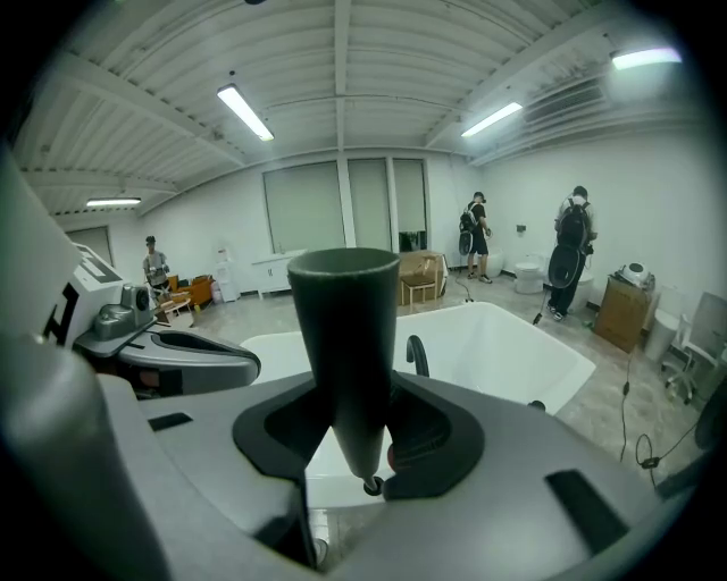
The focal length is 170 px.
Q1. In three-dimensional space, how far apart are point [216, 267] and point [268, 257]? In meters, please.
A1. 1.30 m

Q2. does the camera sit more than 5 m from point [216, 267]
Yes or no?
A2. no

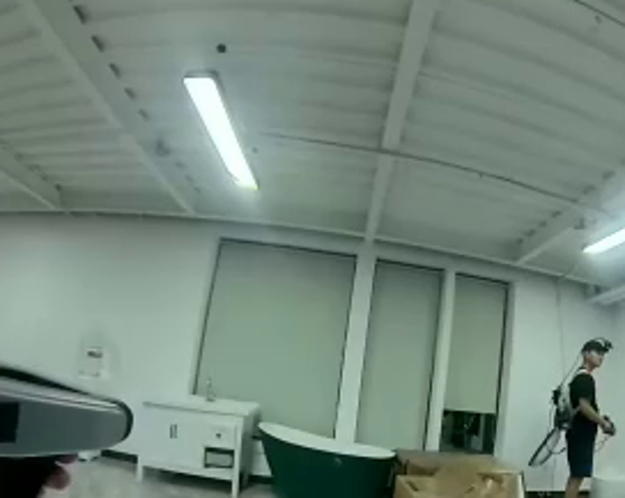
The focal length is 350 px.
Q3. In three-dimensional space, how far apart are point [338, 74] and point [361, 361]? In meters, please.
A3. 2.66 m

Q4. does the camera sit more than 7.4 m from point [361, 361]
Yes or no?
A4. no

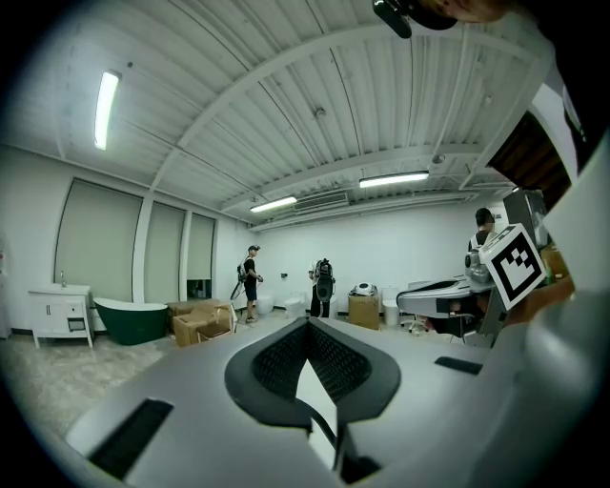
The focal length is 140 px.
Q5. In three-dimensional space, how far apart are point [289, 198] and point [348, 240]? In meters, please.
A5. 1.81 m

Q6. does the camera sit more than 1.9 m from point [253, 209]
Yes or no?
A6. yes

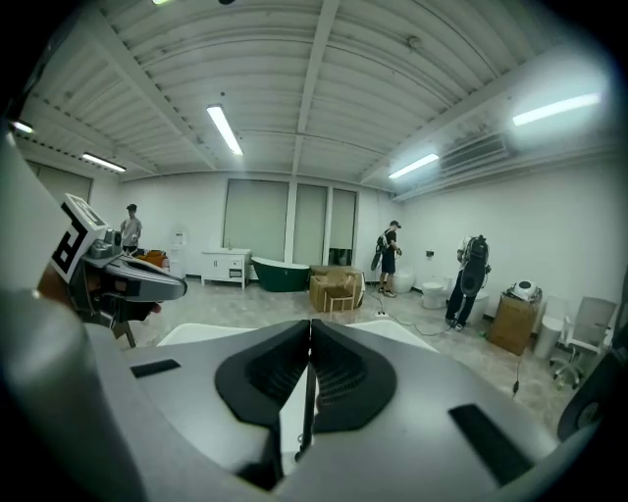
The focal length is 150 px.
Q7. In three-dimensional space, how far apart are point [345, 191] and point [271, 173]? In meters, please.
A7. 2.06 m

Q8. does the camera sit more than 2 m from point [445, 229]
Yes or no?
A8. yes

